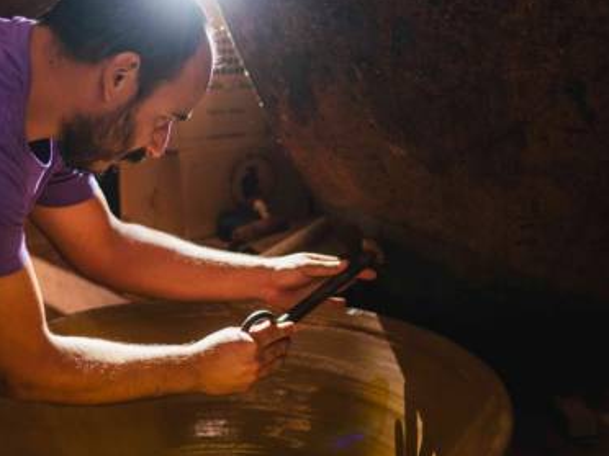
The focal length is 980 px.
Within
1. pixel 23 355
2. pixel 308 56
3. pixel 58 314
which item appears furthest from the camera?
pixel 58 314

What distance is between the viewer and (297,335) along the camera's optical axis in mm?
1882

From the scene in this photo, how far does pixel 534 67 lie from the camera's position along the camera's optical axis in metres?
1.54

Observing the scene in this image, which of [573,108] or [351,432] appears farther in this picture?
[351,432]

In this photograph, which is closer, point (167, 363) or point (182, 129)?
point (167, 363)

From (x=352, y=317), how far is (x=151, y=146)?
51 centimetres

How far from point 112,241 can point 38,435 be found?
0.42 m

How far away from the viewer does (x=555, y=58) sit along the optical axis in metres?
1.52

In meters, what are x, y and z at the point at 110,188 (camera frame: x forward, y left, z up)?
(3.22, 0.65, 0.13)

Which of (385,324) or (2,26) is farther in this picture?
(385,324)

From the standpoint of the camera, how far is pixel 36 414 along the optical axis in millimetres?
1673

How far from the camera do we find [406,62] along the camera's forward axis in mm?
1635

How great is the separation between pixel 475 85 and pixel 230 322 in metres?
0.68

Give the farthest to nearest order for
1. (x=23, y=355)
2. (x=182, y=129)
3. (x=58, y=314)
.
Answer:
1. (x=182, y=129)
2. (x=58, y=314)
3. (x=23, y=355)

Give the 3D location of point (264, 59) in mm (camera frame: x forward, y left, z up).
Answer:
(1863, 77, 324)

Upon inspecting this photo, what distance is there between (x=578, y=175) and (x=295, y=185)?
1.93 metres

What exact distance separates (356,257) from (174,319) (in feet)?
1.24

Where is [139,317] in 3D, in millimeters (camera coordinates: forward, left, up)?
(1899, 321, -175)

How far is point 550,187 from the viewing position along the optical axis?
5.35ft

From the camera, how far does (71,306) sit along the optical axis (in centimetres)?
243

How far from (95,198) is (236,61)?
5.03 ft

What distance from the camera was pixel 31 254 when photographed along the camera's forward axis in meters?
2.87

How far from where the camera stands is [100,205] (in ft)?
6.25
